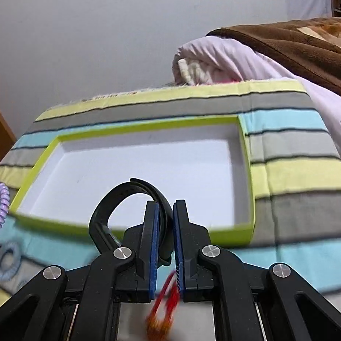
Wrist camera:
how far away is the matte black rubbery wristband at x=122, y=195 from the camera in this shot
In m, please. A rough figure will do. Its depth is about 0.16 meters.
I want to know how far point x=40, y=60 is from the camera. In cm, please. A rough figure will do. 103 centimeters, roughly.
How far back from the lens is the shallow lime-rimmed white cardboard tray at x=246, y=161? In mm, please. Its depth is about 227 millimeters.
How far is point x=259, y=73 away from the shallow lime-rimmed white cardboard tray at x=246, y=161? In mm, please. Around 333 millimeters, point to point.
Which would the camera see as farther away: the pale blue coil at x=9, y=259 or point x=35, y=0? Point x=35, y=0 is the farther one.
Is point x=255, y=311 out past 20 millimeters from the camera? yes
